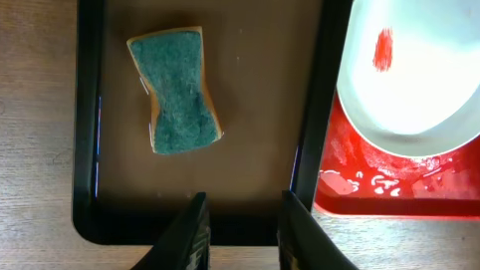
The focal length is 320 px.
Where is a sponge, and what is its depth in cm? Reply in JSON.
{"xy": [174, 91], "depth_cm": 24.0}
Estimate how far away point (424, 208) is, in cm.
33.3
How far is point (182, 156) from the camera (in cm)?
27.9
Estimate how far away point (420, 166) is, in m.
0.325
